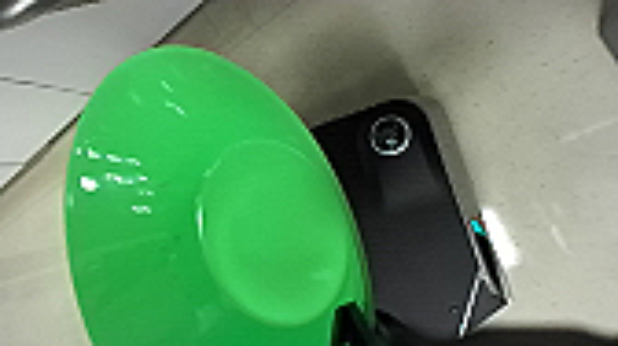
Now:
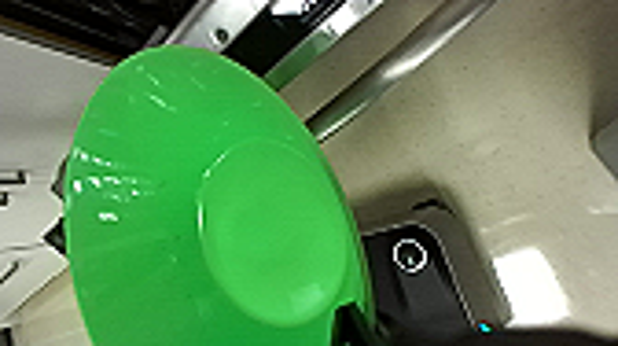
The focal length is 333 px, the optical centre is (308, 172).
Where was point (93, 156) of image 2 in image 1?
moved
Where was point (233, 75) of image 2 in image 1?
moved
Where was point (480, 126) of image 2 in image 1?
[472, 14]
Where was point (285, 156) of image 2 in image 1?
moved
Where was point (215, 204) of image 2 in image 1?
moved
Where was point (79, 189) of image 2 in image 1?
moved
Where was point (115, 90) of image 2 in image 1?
moved
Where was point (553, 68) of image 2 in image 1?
out of view
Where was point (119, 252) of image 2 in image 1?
moved
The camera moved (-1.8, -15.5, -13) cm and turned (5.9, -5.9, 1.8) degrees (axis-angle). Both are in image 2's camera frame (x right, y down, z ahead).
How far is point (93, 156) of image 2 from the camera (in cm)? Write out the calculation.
In image 1: it moved, so can't triangulate
Estimated depth ~ 19.3 cm
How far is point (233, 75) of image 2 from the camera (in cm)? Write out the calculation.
In image 1: it moved, so can't triangulate
Estimated depth ~ 16.6 cm
